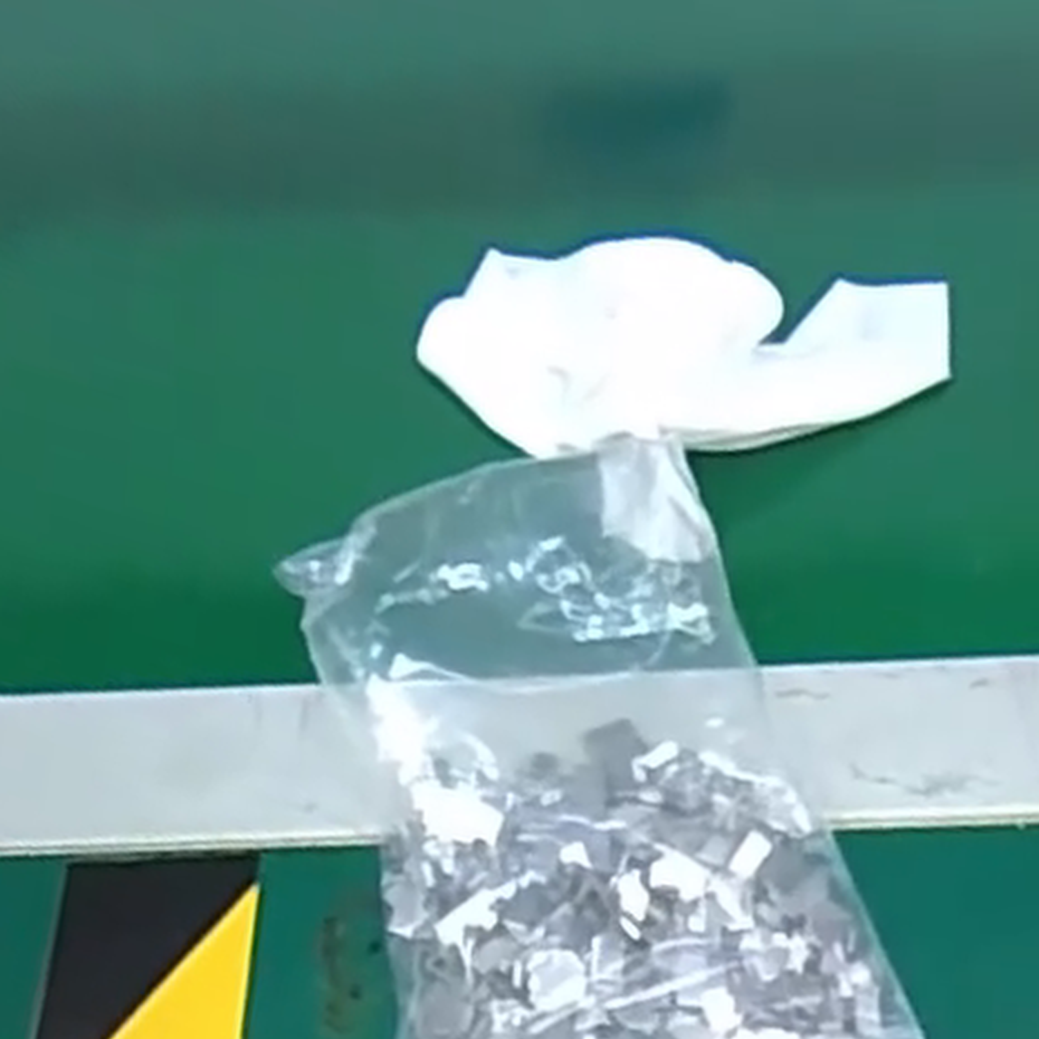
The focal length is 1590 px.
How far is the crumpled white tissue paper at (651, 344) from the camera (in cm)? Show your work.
Edge pixels: (416, 350), (949, 338)
Real span ≈ 12.9 cm
Span in pixels = √((949 - 416)² + (350 - 338)²) = 533 px
Distance from the camera = focal length · real span / span in pixels = 1590 · 12.9 / 533 = 38.5 cm
